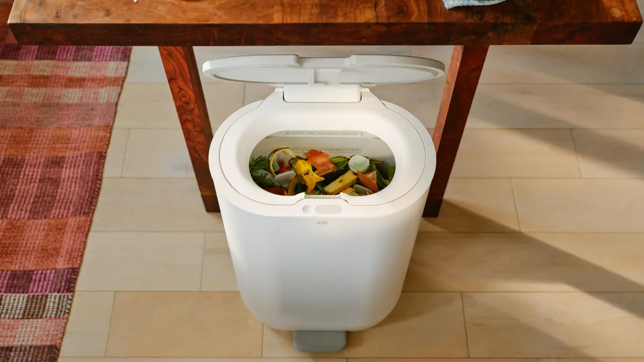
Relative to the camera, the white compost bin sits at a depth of 5 feet.
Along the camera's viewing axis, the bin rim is 6 feet out.
